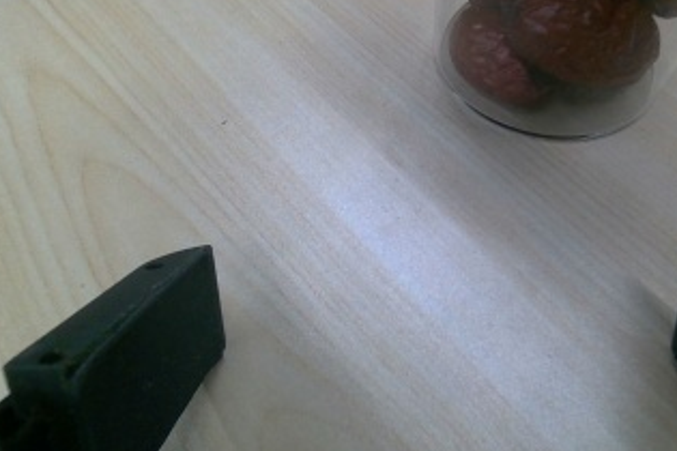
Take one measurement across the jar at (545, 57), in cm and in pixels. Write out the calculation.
Actual size: about 5.8 cm
Opposite edges: (437, 57), (675, 57)
Size in pixels = 675 - 437 = 238 px
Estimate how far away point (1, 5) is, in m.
0.145
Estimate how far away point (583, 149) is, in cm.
11.9
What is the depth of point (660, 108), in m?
0.126
